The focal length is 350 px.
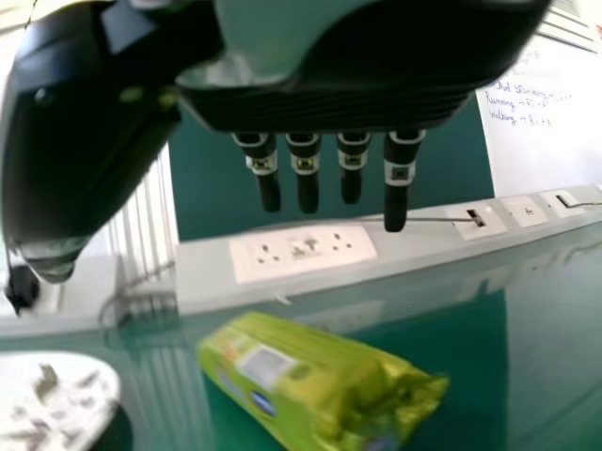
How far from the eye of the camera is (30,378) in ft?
0.68

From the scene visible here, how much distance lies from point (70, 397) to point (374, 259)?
43.1 cm

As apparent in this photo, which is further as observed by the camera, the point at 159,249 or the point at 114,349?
the point at 159,249

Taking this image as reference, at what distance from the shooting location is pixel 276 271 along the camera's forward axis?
1.619 feet

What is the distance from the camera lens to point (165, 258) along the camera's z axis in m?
0.54

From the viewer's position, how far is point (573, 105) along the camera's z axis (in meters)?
0.80

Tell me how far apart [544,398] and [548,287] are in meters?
0.23

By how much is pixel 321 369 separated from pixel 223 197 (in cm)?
48.0

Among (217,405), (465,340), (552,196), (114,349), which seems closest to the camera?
(217,405)

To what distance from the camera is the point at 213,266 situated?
49.7 centimetres

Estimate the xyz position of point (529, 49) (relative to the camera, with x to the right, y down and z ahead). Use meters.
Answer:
(0.546, -0.465, 0.770)

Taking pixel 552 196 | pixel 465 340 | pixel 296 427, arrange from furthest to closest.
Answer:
pixel 552 196
pixel 465 340
pixel 296 427

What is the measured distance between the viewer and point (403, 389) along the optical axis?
12.1cm

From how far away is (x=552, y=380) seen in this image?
185 mm

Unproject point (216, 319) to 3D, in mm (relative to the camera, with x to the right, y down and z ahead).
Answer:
(-125, 114, 409)

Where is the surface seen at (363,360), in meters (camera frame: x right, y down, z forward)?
(0.015, 0.049, 0.123)

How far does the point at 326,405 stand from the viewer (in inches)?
4.17

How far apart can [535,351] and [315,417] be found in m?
0.20

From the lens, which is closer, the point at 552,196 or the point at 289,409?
the point at 289,409

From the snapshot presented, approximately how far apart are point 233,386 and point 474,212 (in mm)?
577

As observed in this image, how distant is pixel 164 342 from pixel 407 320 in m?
0.25

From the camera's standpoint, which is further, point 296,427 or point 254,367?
point 254,367

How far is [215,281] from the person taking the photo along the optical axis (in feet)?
1.56
